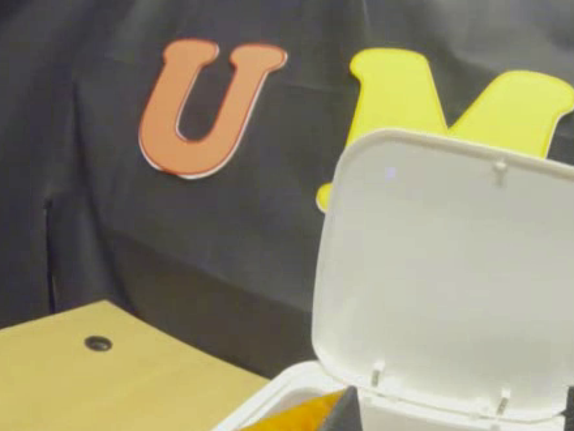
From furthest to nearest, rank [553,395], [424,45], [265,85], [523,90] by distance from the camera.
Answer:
[265,85] > [424,45] > [523,90] > [553,395]

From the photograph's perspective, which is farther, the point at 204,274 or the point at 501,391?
the point at 204,274

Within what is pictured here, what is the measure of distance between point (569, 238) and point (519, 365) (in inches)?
3.67

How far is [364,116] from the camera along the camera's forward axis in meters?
0.60

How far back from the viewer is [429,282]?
0.22 m

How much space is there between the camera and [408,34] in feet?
1.87

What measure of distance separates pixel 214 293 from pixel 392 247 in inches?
22.38

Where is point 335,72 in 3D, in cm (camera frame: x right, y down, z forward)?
(6.3, -25.6, 63.5)

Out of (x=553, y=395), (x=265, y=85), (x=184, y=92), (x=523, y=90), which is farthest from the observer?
(x=184, y=92)

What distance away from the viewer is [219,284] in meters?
0.74

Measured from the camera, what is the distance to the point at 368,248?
236mm

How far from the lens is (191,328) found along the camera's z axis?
79.0cm

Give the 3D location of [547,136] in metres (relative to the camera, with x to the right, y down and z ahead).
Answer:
(0.334, -0.123, 0.461)

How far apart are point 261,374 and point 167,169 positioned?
455 millimetres

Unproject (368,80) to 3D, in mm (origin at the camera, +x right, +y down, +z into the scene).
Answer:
(111, -232, 600)

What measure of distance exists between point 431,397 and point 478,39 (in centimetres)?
54.3

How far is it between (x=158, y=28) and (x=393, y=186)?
87.3cm

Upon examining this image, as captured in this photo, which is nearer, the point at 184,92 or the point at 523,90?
the point at 523,90

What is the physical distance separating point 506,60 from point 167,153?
62.9 cm

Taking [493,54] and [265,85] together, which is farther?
[265,85]

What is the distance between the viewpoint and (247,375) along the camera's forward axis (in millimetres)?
732

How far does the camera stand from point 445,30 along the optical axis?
0.54m

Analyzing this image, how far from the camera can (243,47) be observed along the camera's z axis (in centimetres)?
72.8
